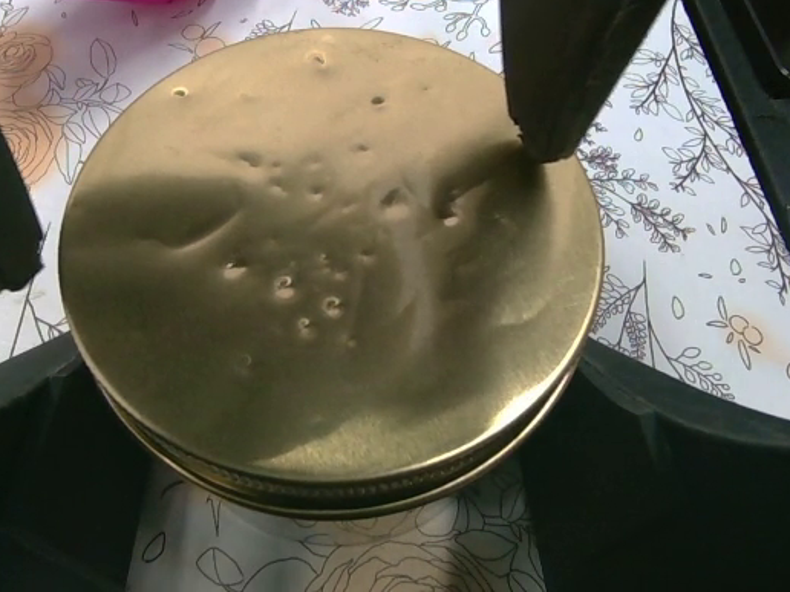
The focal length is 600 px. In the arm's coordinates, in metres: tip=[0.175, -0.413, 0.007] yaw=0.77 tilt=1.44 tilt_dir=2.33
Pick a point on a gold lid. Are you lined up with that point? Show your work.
Gold lid: at (331, 286)
Going straight down, the gripper lands at: (336, 303)
Offset right in the picture ≈ -0.003 m
Offset up in the picture ≈ -0.028 m (measured in the arm's xy plane; from this camera angle, the point appears above the landing spot)
Picture right, in the arm's axes = (cos(yaw), sin(yaw)) = (cos(0.77), sin(0.77)) = (0.718, 0.696)
Picture up, in the arm's axes = (-sin(yaw), cos(yaw)) = (-0.696, 0.718)
Move = offset right × picture right + offset up × picture up = -0.003 × (0.718, 0.696) + (-0.028) × (-0.696, 0.718) = (0.017, -0.022) m
Goal = tip + move = (0.175, -0.413) + (0.017, -0.022) = (0.192, -0.435) m
Distance to move = √(0.017² + (-0.022)²) = 0.028 m
Lined up (within 0.02 m)? 0.028 ≥ 0.02, so no
